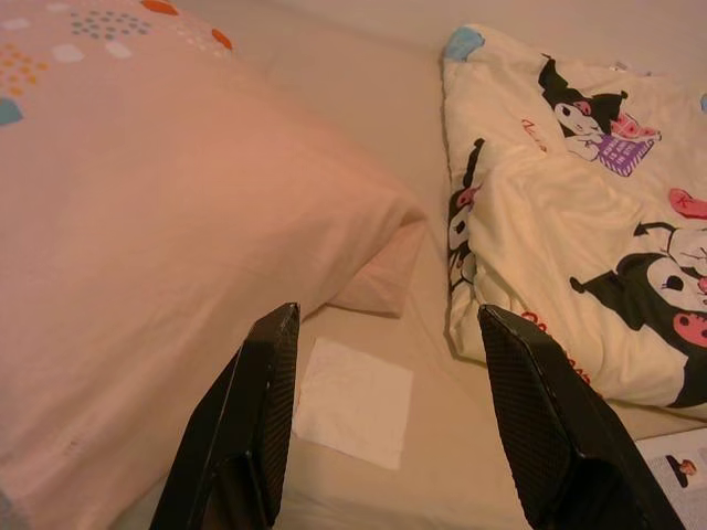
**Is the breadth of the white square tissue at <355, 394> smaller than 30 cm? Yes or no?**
Yes.

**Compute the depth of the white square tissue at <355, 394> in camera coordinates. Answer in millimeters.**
420 mm.

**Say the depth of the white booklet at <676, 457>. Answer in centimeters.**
47.1 cm.

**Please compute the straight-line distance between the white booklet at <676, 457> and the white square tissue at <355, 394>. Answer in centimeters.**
35.2 cm.

